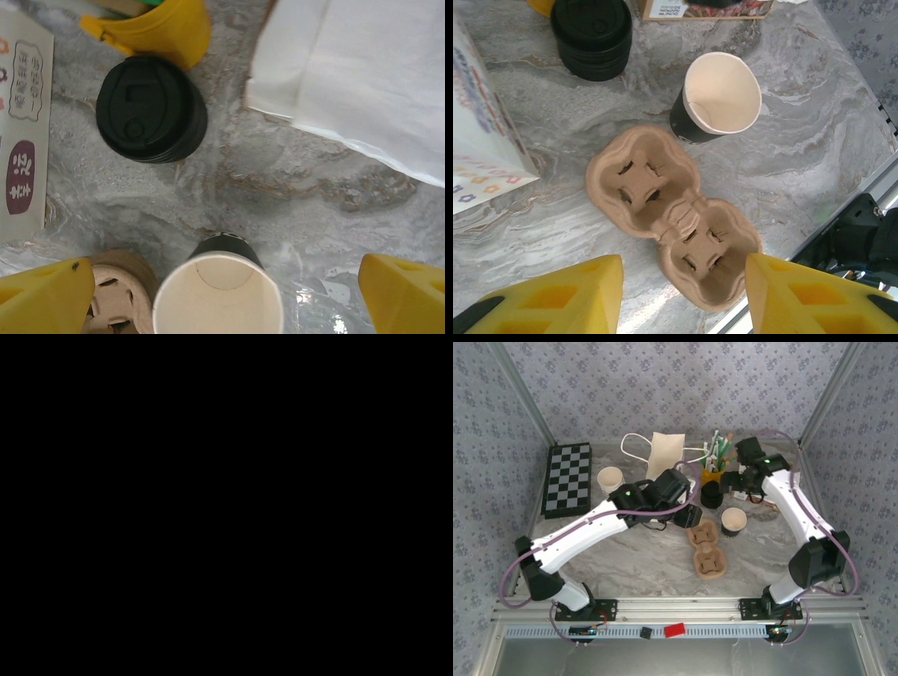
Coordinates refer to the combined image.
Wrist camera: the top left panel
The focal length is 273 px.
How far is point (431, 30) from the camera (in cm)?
24.0
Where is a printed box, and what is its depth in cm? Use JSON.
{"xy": [21, 118], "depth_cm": 25.3}
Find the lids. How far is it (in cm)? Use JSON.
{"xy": [149, 108], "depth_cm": 21.2}
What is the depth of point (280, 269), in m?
0.285
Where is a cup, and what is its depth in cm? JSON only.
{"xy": [220, 299], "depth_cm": 27.0}
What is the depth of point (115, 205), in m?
0.293
